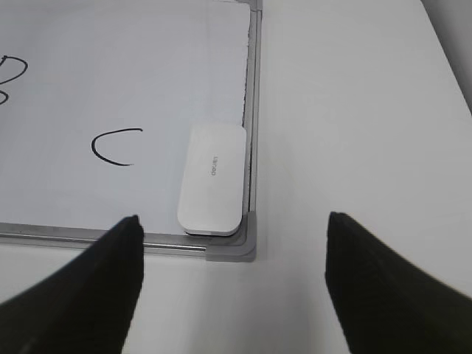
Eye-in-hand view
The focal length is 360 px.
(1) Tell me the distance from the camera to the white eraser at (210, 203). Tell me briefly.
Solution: It's roughly 35.3 cm from the lens.
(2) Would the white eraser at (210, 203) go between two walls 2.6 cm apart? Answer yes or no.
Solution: No
